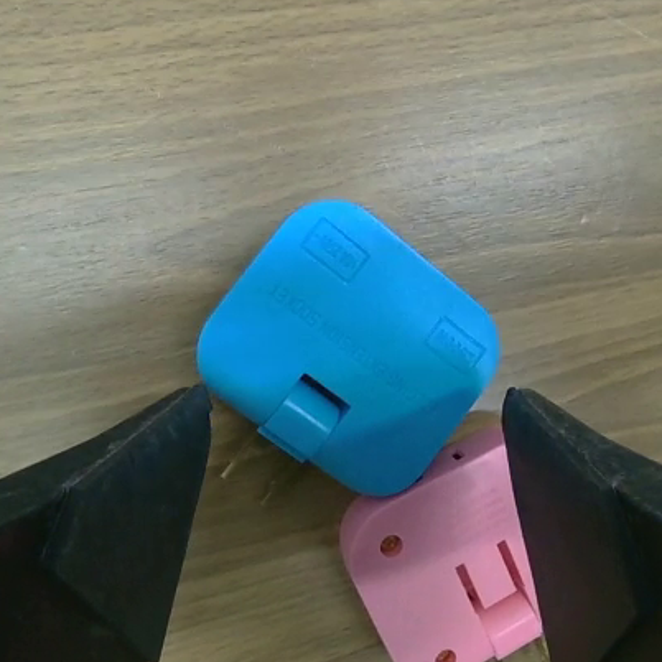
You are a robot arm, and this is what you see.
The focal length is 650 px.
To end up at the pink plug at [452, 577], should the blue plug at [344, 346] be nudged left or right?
right
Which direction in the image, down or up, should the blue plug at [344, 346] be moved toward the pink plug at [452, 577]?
down
